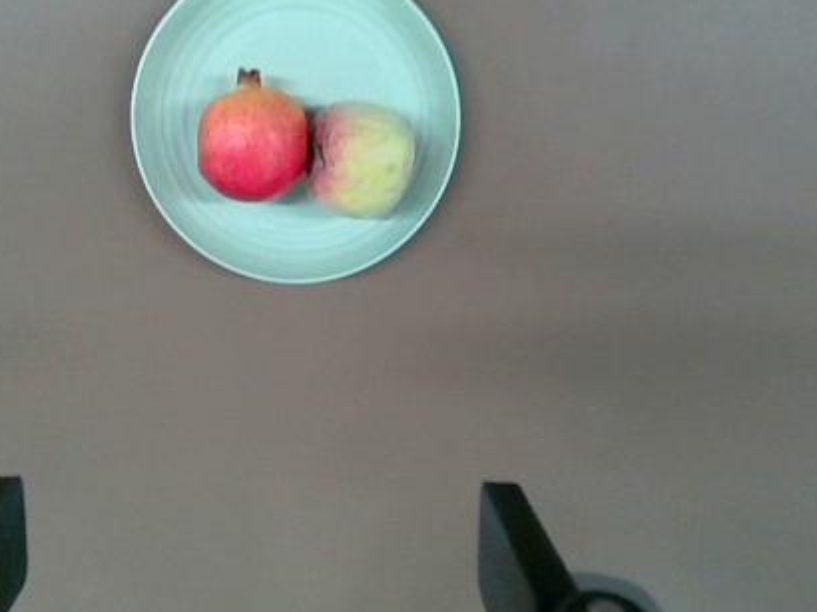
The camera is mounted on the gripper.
**Question:** Give the two-axis move, ignoring depth, that centers the gripper on the plate seen at x=329, y=30.
**Answer:** 28 mm to the right; 146 mm up.

**Question:** the move, not forward, that aims the claw at the red fruit seen at x=254, y=130?
**Answer:** 21 mm to the left; 77 mm up.

**Question:** How far away along the pointing direction is the red fruit seen at x=254, y=130 from the gripper fingertips?
**Answer:** ~334 mm.

**Question:** how far forward along the gripper's axis is the plate seen at x=329, y=30 relative to the finger tips
**Answer:** ~390 mm.

